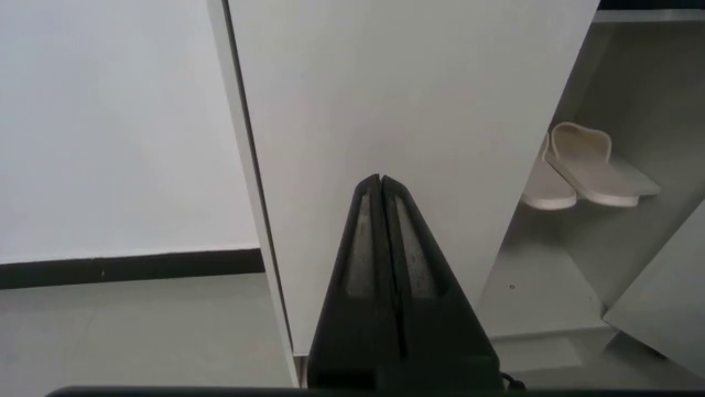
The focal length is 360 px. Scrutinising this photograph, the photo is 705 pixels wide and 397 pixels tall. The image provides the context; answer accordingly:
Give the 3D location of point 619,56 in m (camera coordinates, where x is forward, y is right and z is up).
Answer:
(0.497, 0.369, 0.201)

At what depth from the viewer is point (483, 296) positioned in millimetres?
555

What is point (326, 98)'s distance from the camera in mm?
234

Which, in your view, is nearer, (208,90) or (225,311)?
(208,90)

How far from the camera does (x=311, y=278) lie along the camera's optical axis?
352 mm

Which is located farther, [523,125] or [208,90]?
[208,90]

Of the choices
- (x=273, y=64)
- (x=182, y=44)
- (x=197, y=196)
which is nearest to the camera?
(x=273, y=64)

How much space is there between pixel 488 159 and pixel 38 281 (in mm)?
841

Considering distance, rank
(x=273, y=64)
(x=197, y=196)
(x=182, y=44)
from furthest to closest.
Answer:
1. (x=197, y=196)
2. (x=182, y=44)
3. (x=273, y=64)

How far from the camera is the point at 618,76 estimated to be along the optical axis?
500 millimetres

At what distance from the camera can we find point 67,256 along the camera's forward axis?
665 mm

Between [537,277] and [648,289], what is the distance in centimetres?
15.2

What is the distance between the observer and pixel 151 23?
0.44 m

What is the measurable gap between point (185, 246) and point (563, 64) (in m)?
0.65

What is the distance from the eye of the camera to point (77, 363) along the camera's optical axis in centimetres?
60.7

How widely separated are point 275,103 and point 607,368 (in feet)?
2.34

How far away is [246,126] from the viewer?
9.33 inches

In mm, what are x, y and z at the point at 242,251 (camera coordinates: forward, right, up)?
(695, -211, -95)

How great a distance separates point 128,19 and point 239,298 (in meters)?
0.48

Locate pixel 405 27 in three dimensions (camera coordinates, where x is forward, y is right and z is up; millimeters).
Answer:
(213, 31, 103)

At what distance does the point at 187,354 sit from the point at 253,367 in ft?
0.39

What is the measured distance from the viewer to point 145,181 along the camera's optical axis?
58.2 cm
